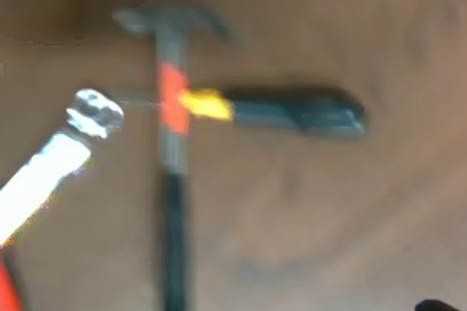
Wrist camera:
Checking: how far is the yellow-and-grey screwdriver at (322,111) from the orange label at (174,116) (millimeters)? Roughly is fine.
~85 mm.
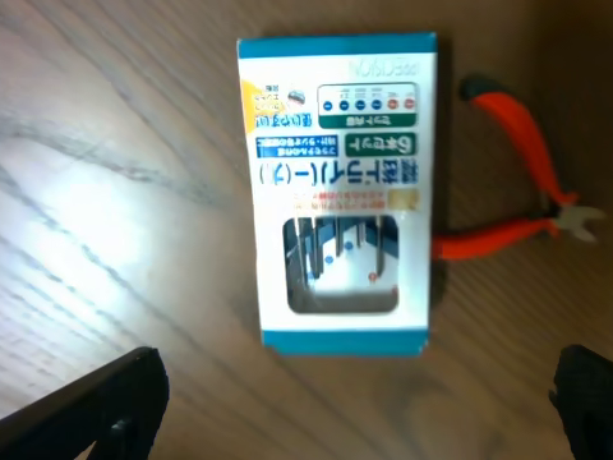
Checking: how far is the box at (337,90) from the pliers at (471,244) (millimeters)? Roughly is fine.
~101 mm.
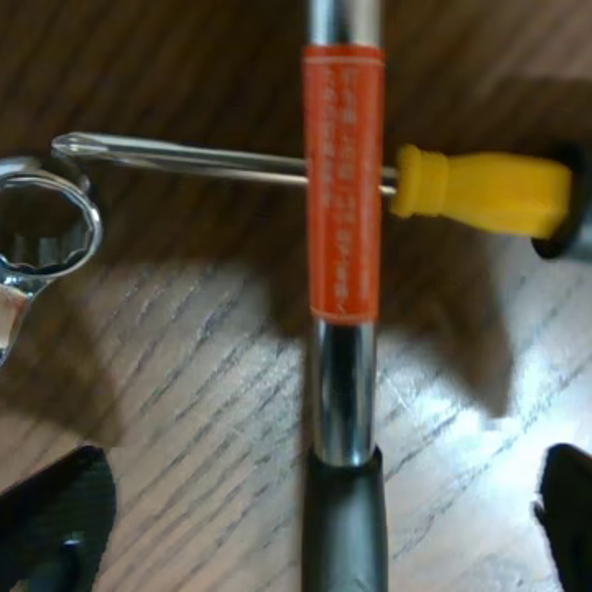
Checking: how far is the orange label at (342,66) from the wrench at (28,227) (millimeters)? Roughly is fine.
~53 mm.
